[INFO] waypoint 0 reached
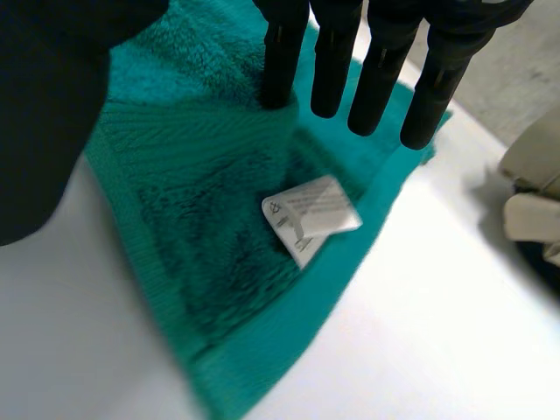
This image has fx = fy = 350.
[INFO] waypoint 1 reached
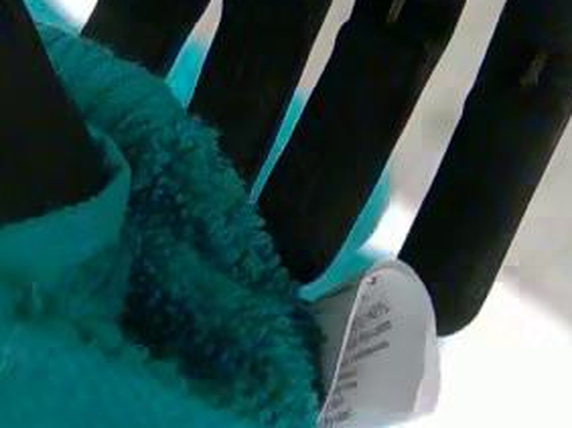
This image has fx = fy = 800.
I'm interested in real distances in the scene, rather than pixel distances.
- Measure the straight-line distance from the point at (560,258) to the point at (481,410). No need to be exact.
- 262 millimetres
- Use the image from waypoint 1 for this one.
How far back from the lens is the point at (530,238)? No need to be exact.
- 609 millimetres
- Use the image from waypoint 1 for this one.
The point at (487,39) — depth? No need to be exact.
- 605 millimetres
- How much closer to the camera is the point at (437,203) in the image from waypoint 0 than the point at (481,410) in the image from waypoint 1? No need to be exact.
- 119 millimetres
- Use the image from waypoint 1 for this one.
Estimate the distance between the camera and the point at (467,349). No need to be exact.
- 430 millimetres
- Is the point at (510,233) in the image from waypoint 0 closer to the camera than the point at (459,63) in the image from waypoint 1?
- yep
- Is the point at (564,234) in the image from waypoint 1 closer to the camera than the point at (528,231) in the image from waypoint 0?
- nope
